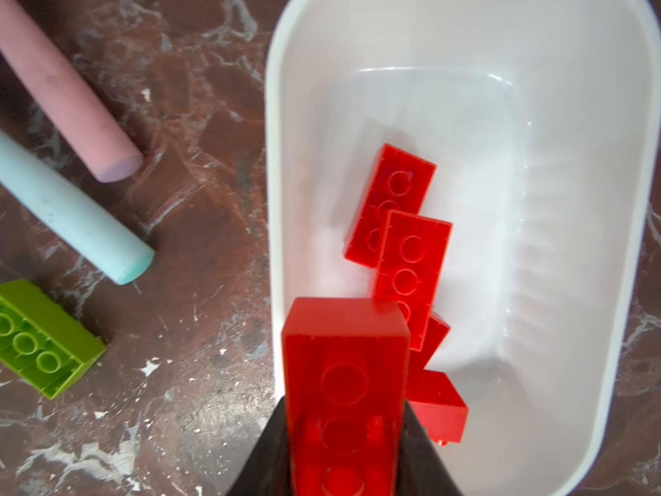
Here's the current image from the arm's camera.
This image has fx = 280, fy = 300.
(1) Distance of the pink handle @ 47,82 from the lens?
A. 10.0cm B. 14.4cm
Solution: B. 14.4cm
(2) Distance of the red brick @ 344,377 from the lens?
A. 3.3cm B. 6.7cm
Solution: B. 6.7cm
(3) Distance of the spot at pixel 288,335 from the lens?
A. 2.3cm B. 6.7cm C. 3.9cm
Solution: B. 6.7cm
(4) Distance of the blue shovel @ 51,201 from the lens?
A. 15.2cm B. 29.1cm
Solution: A. 15.2cm
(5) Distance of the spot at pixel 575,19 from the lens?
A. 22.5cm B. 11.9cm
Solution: B. 11.9cm
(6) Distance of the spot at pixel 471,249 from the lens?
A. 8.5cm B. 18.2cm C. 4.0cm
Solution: B. 18.2cm
